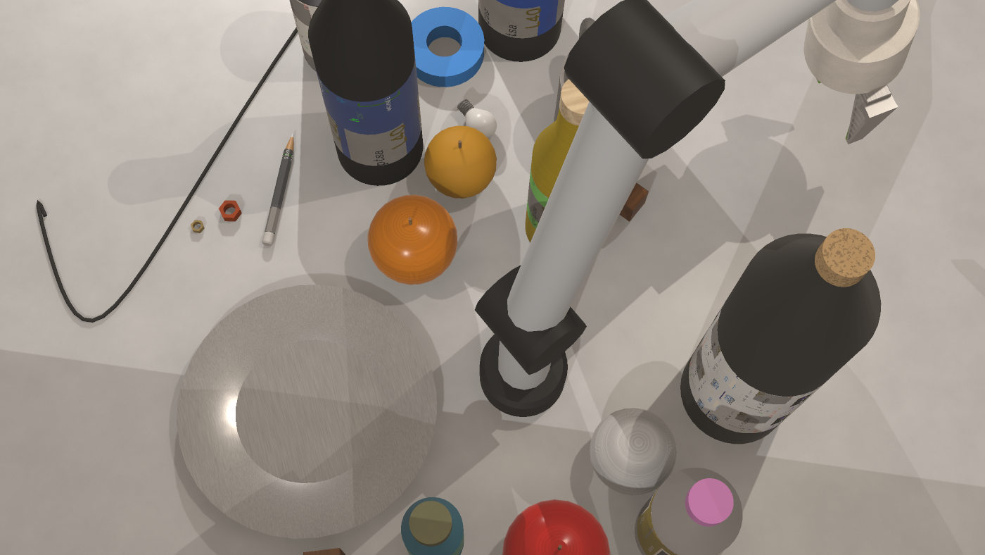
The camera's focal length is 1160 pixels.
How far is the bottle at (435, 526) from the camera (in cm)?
83.7
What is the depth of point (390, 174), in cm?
99.0
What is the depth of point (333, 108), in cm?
89.5
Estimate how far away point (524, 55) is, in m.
1.042
